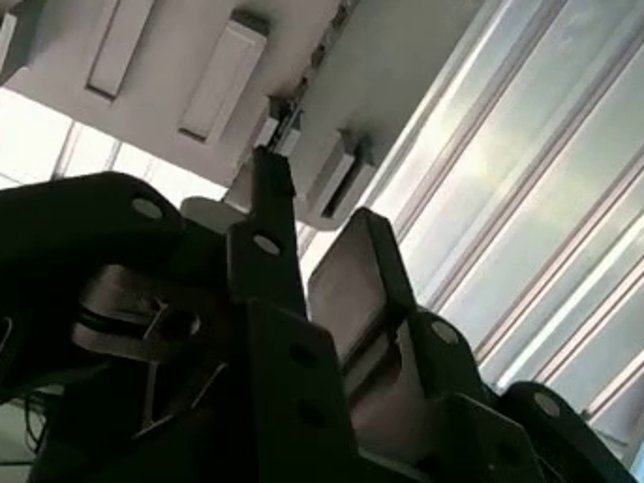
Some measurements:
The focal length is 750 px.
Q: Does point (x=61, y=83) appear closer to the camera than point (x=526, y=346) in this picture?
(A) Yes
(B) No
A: (A) Yes
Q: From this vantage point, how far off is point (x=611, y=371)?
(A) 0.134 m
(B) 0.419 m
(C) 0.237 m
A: (B) 0.419 m
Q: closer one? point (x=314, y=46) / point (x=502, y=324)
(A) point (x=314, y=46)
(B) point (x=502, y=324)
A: (A) point (x=314, y=46)
